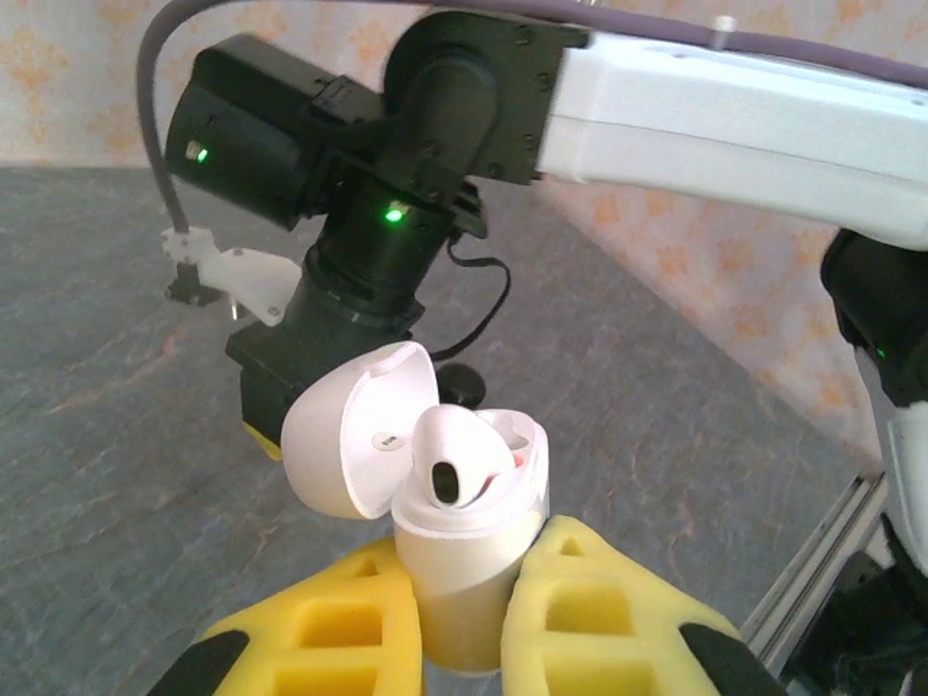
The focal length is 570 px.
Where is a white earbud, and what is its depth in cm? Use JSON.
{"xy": [458, 450], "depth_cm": 7.5}
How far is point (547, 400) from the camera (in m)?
0.571
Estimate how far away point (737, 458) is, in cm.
61.3
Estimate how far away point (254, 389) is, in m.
0.300
